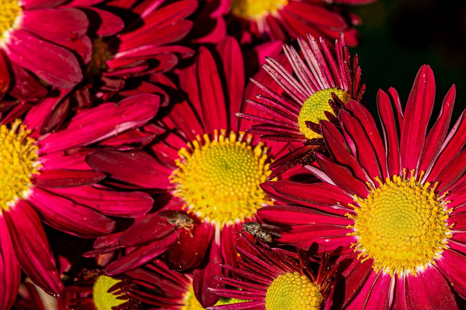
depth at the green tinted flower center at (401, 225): 199 mm
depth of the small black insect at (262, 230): 195 mm
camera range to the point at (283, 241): 199 mm
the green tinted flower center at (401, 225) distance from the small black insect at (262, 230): 25 mm
